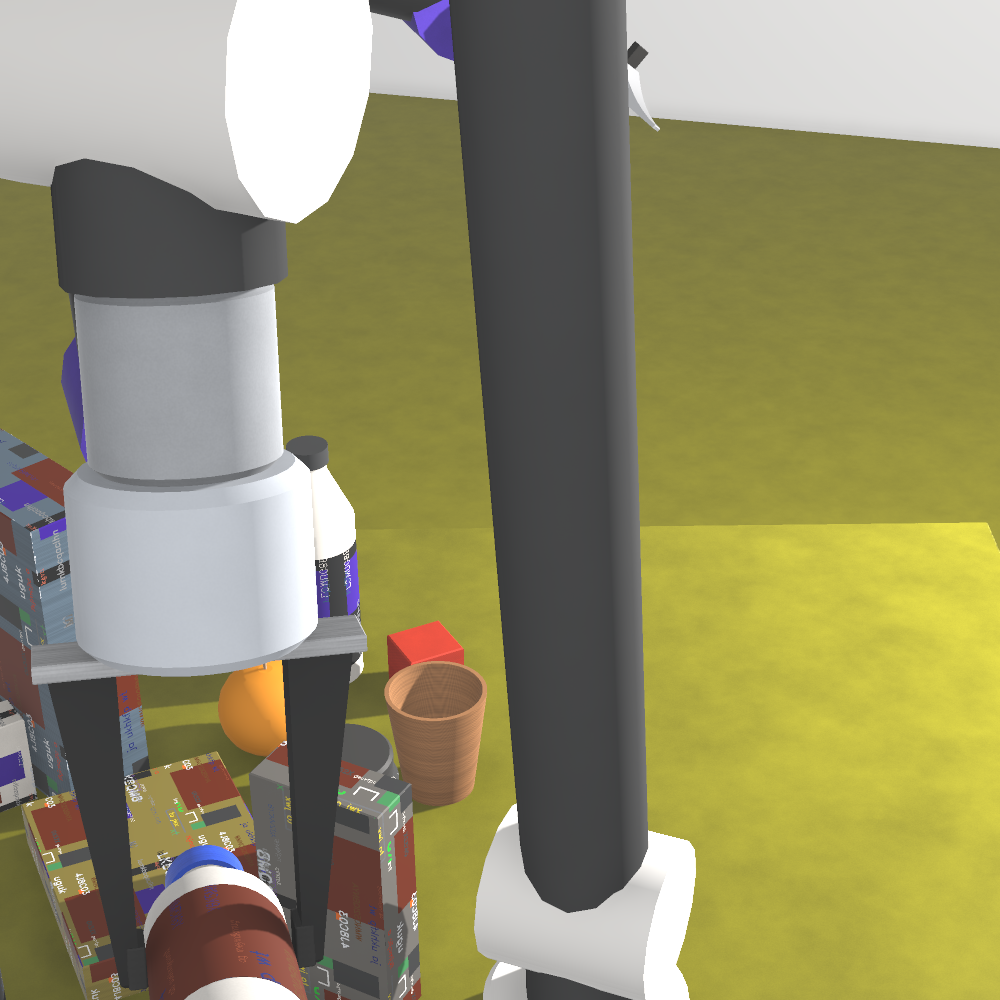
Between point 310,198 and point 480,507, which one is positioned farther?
point 480,507

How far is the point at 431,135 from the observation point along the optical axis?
173.50 inches

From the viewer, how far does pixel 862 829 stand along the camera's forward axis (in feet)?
4.257

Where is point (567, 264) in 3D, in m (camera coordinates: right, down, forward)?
(0.028, -0.098, 0.801)

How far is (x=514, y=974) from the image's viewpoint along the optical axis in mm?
1134

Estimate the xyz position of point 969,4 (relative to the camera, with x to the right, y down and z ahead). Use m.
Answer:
(1.014, -1.070, 4.149)

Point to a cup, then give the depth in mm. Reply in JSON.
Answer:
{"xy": [437, 742], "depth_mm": 1288}

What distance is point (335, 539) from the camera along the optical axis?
1.387m

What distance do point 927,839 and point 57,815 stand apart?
0.579 metres

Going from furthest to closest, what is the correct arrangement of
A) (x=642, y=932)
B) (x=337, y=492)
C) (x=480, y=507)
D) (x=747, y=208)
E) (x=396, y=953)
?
(x=747, y=208)
(x=480, y=507)
(x=337, y=492)
(x=396, y=953)
(x=642, y=932)

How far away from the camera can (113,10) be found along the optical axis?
21.09 inches

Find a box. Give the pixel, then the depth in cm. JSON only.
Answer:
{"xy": [358, 884], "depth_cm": 109.2}

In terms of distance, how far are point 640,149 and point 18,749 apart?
320.8 centimetres

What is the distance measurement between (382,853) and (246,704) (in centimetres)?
29.3

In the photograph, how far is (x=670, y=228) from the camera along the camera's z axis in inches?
153.36

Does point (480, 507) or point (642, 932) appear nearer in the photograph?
point (642, 932)

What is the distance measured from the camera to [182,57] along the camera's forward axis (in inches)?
20.83

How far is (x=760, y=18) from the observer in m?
4.303

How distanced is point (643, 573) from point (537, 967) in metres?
0.562
